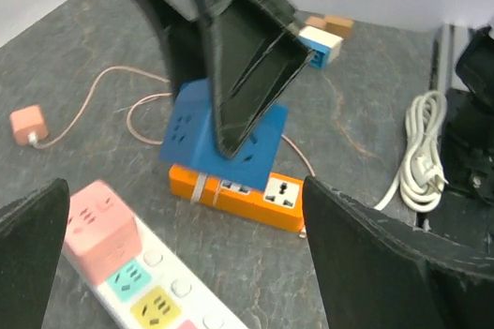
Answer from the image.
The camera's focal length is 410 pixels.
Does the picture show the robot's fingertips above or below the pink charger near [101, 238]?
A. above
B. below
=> A
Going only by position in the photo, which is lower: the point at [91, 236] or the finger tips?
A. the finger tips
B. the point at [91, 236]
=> B
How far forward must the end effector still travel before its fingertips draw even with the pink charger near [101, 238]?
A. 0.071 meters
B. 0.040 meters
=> A
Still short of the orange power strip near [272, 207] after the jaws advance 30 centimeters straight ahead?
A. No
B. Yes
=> A
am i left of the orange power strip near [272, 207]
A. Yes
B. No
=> A
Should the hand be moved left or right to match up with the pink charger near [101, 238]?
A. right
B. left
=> B
